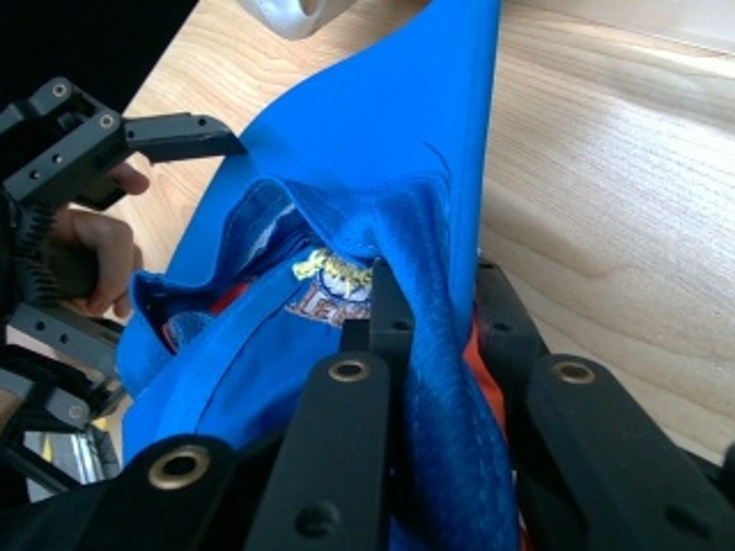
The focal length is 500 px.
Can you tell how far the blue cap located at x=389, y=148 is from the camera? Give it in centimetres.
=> Around 15.5 centimetres.
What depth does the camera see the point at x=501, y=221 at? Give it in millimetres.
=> About 218 millimetres from the camera.
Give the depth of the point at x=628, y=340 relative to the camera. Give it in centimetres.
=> Approximately 17.3 centimetres.
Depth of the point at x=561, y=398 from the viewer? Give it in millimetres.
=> 66 millimetres from the camera.
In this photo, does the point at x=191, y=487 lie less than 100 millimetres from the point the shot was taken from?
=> Yep
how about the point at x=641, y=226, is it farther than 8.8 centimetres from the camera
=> Yep
